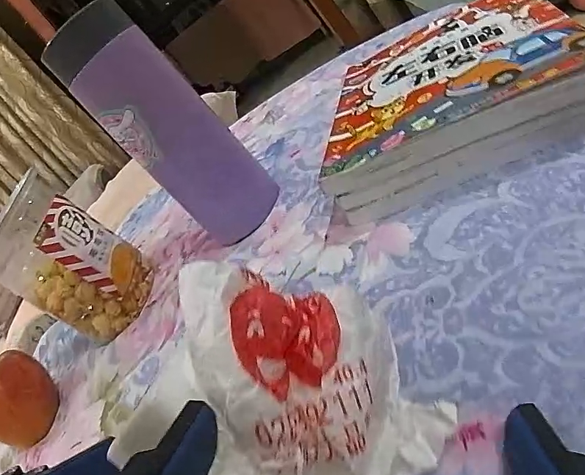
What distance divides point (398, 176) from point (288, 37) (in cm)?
357.3

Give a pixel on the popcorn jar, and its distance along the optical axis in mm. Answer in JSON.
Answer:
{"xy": [84, 275], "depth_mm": 346}

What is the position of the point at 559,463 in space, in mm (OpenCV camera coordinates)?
(55, 46, 73)

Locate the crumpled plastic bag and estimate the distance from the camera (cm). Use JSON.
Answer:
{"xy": [304, 393], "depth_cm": 11.6}

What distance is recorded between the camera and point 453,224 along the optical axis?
18.8cm

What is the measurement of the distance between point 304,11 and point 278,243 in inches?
137.71

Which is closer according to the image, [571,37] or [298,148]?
[571,37]

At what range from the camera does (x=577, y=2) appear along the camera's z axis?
4.209 ft

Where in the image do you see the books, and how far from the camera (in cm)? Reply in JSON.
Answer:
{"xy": [465, 91], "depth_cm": 20.7}

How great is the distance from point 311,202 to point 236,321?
0.18 metres

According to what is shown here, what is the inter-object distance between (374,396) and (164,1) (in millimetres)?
3690

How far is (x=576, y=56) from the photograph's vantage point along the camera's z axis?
0.551ft

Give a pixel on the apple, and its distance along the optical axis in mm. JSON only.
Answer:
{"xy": [14, 396], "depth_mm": 338}

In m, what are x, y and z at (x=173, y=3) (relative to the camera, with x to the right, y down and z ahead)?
(-0.980, -1.833, 3.128)

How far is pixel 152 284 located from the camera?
0.39 metres

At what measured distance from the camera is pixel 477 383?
127 mm

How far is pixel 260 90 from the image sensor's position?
3379 mm

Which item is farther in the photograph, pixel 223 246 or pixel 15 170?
pixel 15 170

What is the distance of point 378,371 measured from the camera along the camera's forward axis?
0.13 meters

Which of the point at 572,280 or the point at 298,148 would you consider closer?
the point at 572,280

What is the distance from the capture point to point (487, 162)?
0.19 meters
